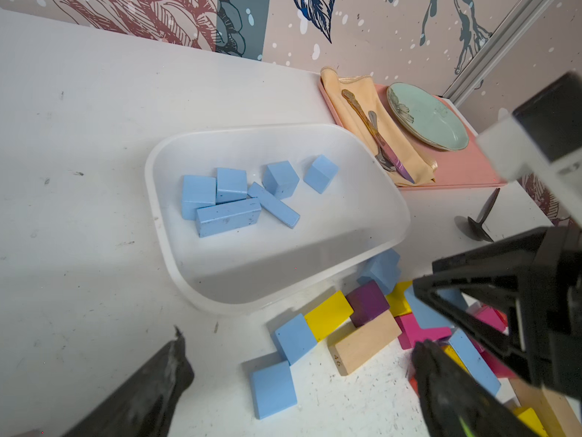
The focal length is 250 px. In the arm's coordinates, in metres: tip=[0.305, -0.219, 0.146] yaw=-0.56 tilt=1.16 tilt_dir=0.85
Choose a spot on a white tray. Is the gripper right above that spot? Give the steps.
White tray: pixel (234, 271)
Spot straight below the gripper: (238, 385)
Error right in the picture ≈ -0.017 m
Error up in the picture ≈ 0.086 m
Picture right, in the arm's axes = (cos(yaw), sin(yaw)) = (cos(-0.56), sin(-0.56)) = (0.847, -0.531)
Picture up, in the arm's axes = (-sin(yaw), cos(yaw)) = (0.531, 0.847)
Move = error right * picture right + error up * picture up = -0.017 * (0.847, -0.531) + 0.086 * (0.531, 0.847) = (0.031, 0.082) m
Goal = tip + move = (0.305, -0.219) + (0.031, 0.082) = (0.336, -0.137) m
Length of the move = sqrt(0.031^2 + 0.082^2) = 0.088 m
Lined up (within 0.02 m)? 0.088 >= 0.02, so no
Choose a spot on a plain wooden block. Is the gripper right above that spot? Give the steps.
Plain wooden block: pixel (372, 337)
Spot straight below the gripper: (238, 385)
Error right in the picture ≈ 0.118 m
Error up in the picture ≈ 0.037 m
Picture right, in the arm's axes = (cos(yaw), sin(yaw)) = (cos(-0.56), sin(-0.56)) = (0.847, -0.531)
Picture up, in the arm's axes = (-sin(yaw), cos(yaw)) = (0.531, 0.847)
Move = error right * picture right + error up * picture up = 0.118 * (0.847, -0.531) + 0.037 * (0.531, 0.847) = (0.120, -0.031) m
Goal = tip + move = (0.305, -0.219) + (0.120, -0.031) = (0.425, -0.250) m
Length of the move = sqrt(0.120^2 + (-0.031)^2) = 0.124 m
Lined up (within 0.02 m)? 0.124 >= 0.02, so no
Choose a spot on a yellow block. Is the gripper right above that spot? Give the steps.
Yellow block: pixel (333, 312)
Spot straight below the gripper: (238, 385)
Error right in the picture ≈ 0.080 m
Error up in the picture ≈ 0.056 m
Picture right, in the arm's axes = (cos(yaw), sin(yaw)) = (cos(-0.56), sin(-0.56)) = (0.847, -0.531)
Picture up, in the arm's axes = (-sin(yaw), cos(yaw)) = (0.531, 0.847)
Move = error right * picture right + error up * picture up = 0.080 * (0.847, -0.531) + 0.056 * (0.531, 0.847) = (0.097, 0.005) m
Goal = tip + move = (0.305, -0.219) + (0.097, 0.005) = (0.402, -0.214) m
Length of the move = sqrt(0.097^2 + 0.005^2) = 0.097 m
Lined up (within 0.02 m)? 0.097 >= 0.02, so no
